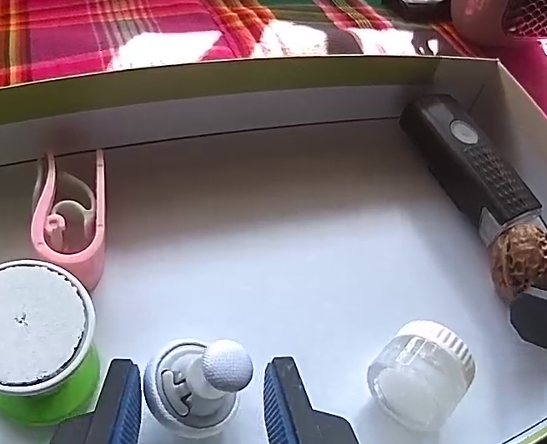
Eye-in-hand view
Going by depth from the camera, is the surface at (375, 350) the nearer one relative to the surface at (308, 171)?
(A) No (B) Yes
(B) Yes
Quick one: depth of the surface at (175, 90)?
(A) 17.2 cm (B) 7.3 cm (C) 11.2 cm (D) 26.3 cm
(A) 17.2 cm
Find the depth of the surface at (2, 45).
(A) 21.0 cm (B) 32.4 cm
(A) 21.0 cm
